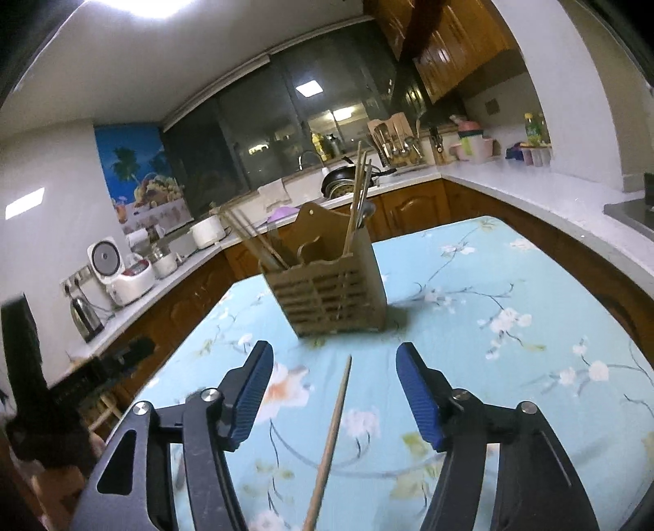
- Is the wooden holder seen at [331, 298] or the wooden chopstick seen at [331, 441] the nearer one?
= wooden chopstick
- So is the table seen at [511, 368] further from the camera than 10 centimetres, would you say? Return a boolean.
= true
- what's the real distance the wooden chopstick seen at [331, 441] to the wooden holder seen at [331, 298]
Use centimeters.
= 18.2
